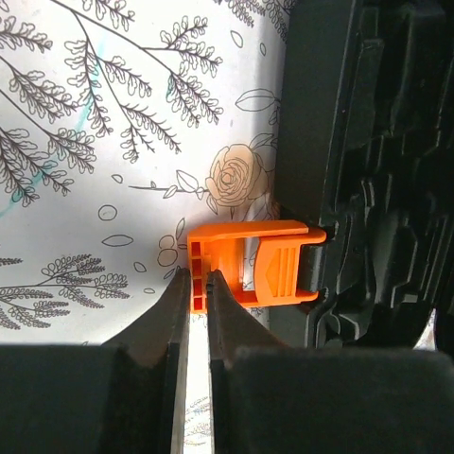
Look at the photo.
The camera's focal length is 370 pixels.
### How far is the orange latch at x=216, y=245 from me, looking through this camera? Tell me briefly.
145 millimetres or so.

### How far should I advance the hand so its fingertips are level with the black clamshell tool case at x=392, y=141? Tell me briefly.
Close to 26 millimetres.

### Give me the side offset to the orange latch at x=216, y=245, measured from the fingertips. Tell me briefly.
Maybe 7 millimetres right.

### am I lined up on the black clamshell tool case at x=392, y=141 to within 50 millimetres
No.

